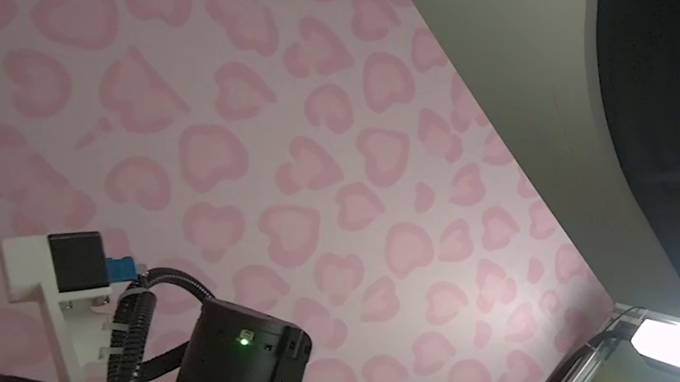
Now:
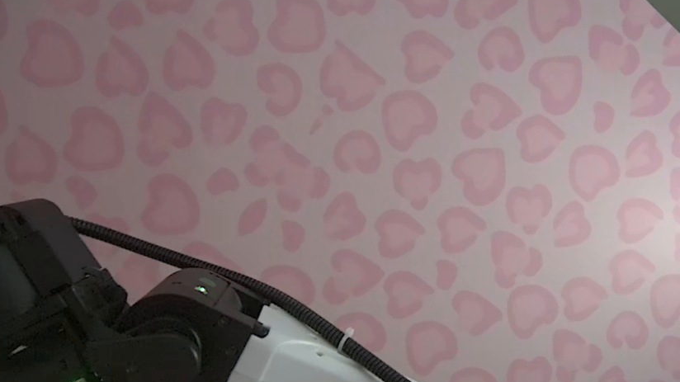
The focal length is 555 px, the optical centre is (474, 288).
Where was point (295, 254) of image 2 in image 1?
hidden
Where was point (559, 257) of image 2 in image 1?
[364, 332]
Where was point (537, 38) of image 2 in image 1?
[369, 106]
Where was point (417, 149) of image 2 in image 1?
[219, 194]
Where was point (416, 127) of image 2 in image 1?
[220, 169]
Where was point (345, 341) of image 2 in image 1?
moved
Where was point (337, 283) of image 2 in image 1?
hidden
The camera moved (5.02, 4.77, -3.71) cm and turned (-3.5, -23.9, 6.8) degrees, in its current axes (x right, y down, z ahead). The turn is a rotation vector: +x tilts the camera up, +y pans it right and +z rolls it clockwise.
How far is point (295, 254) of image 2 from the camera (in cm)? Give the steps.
Match in image 1: hidden, so can't triangulate
Depth by eye ≈ 72.3 cm
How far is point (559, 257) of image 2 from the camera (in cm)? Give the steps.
Match in image 1: (364, 332)
Lens distortion: small
With the camera's turn undone = (364, 332) rotated by (3.5, 23.9, -6.8) degrees = (602, 297)
Disparity in x = 602 - 559 = 43 px
Pixels from centre = 602 - 474 = 128 px
Depth = (focal length · move right - pixels from centre · move ahead) / disparity = (555 · 5.02 - 128 · (-3.71)) / 43 = (2786.1 - (-474.88)) / 43 = 3260.98 / 43 = 75.8 cm
